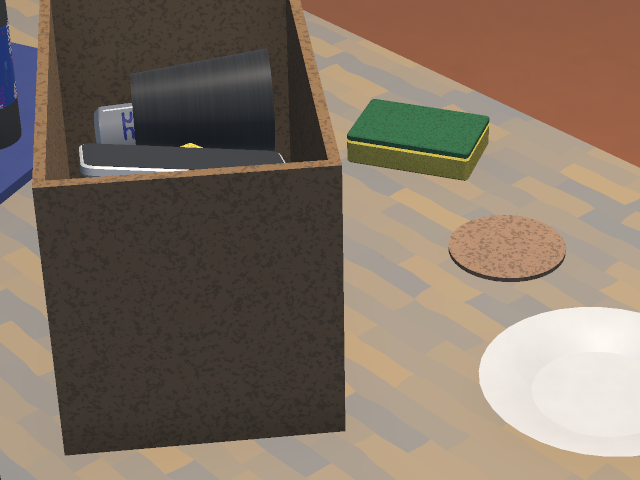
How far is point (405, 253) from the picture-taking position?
146.9cm

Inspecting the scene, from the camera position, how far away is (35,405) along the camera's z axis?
1305 mm

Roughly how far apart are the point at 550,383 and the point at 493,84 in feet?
6.318

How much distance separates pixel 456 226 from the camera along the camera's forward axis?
1503 mm

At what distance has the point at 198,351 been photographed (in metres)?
1.220

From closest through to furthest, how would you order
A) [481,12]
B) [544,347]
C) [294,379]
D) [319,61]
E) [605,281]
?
[294,379], [544,347], [605,281], [319,61], [481,12]

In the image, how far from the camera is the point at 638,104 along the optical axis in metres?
3.117

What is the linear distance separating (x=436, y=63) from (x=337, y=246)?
211.3cm

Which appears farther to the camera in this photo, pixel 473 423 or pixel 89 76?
pixel 89 76

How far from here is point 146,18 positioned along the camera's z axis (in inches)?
55.18

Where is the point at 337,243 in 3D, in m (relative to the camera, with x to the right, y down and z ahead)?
(0.012, 0.002, 1.186)

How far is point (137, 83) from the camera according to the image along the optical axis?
51.17 inches

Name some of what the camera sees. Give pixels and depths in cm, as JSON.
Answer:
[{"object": "sponge", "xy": [418, 139], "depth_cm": 157.1}, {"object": "cup", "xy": [207, 104], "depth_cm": 129.2}]

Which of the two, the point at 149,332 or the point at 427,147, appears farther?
the point at 427,147

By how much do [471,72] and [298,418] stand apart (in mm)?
2038

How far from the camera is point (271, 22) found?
1416 mm

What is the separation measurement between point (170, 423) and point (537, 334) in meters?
0.292

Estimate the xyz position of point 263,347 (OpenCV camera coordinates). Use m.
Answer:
(-0.039, 0.074, 1.225)
